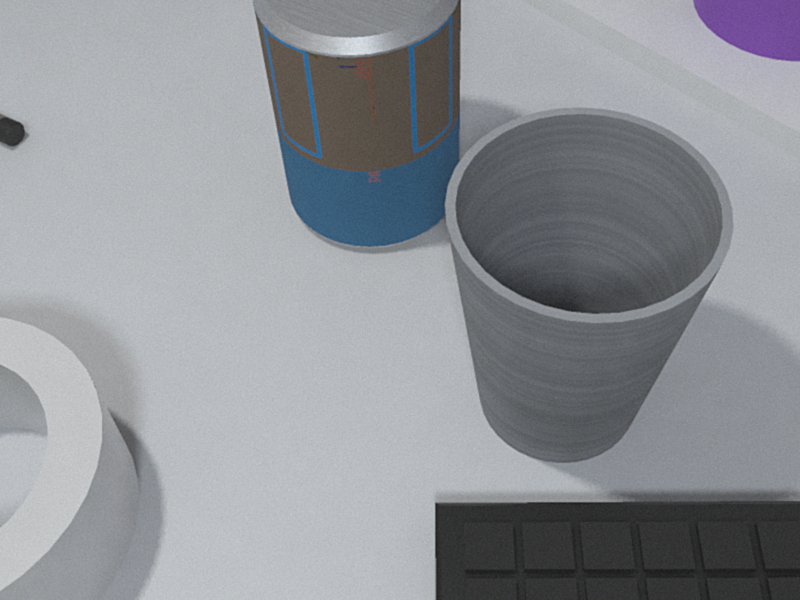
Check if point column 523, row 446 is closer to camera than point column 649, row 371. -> no
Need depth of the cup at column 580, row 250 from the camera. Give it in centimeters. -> 36.6
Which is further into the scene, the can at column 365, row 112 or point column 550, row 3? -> point column 550, row 3
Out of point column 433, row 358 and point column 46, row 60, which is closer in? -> point column 433, row 358
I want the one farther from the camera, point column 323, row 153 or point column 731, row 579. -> point column 323, row 153
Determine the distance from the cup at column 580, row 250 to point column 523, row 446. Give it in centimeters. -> 7.2
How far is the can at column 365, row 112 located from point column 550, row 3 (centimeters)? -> 18.6
